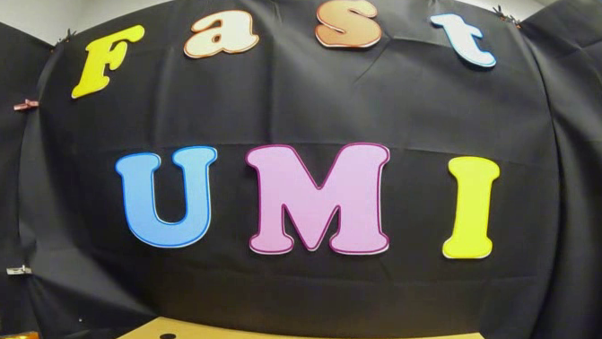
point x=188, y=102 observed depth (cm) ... 77.3
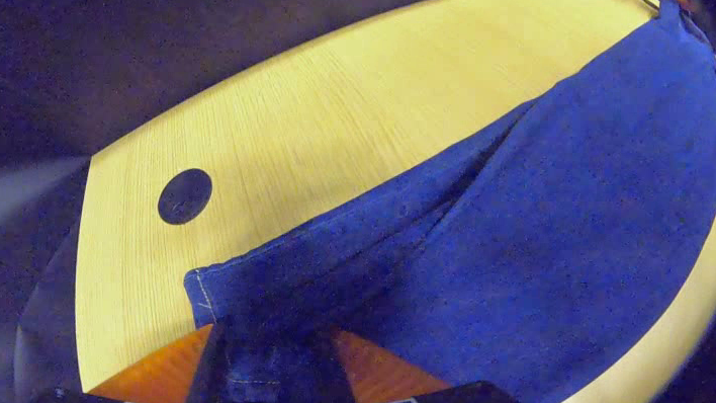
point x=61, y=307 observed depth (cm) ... 26.9
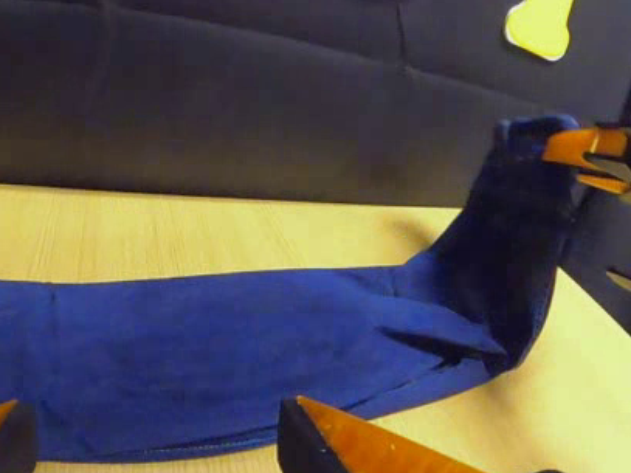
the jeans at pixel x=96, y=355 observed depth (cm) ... 33.0
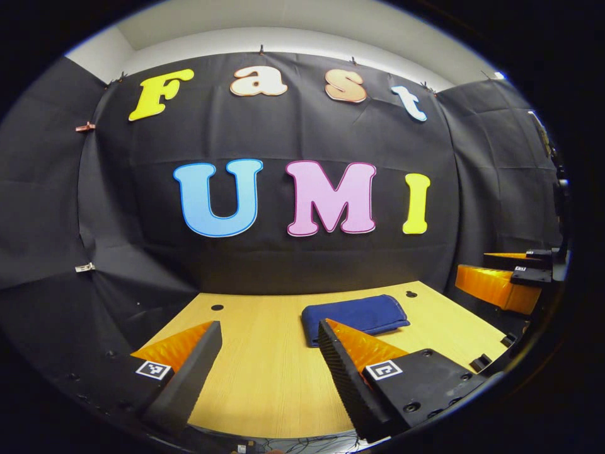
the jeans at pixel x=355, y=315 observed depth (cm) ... 57.6
